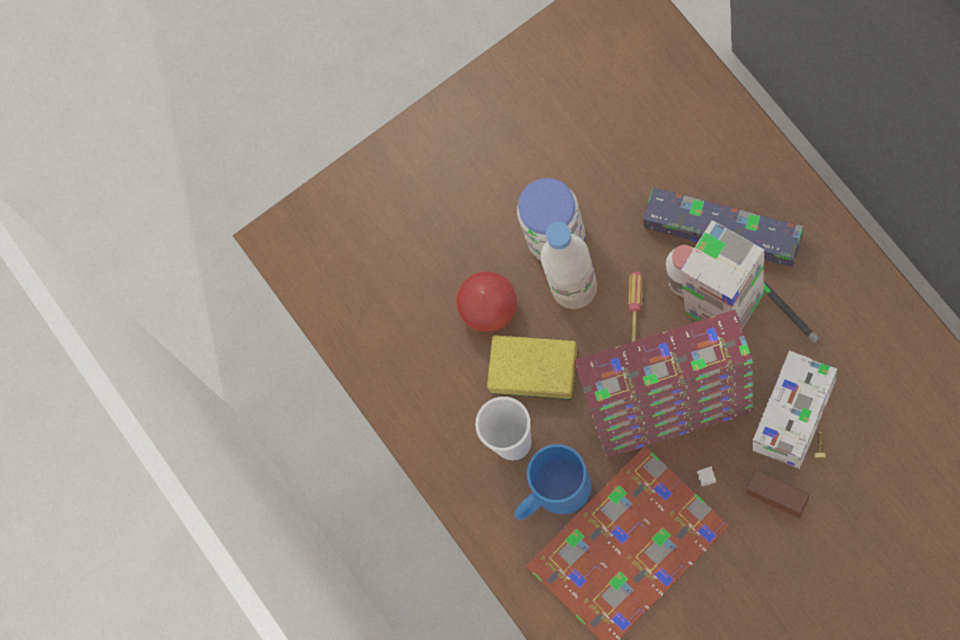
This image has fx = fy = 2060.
Depth of the mug at (556, 482) from the viewer? Measure in feet. Just the number.
8.6
Depth of the cup at (505, 427) from the viewer? Measure in feet. Just the number.
8.7
Depth of the box at (794, 409) from the viewer? Measure in feet. Just the number.
8.4
